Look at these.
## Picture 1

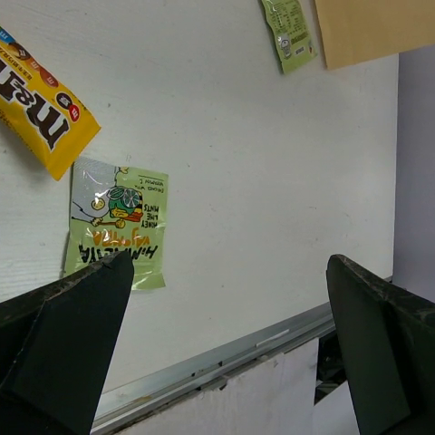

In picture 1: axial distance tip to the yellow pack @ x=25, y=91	126 mm
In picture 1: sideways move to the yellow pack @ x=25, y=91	left: 135 mm
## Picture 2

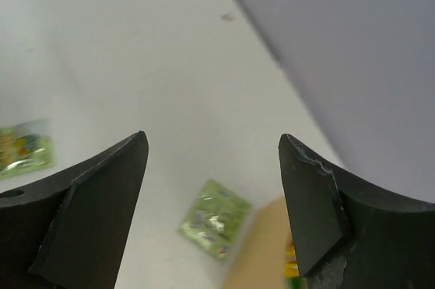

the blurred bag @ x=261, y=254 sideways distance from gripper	right: 55 mm
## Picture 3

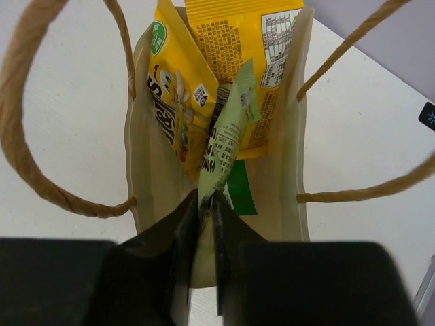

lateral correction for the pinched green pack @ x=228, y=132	right: 11 mm
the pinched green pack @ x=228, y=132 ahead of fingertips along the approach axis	10 mm
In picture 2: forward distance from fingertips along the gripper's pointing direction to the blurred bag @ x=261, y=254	26 mm
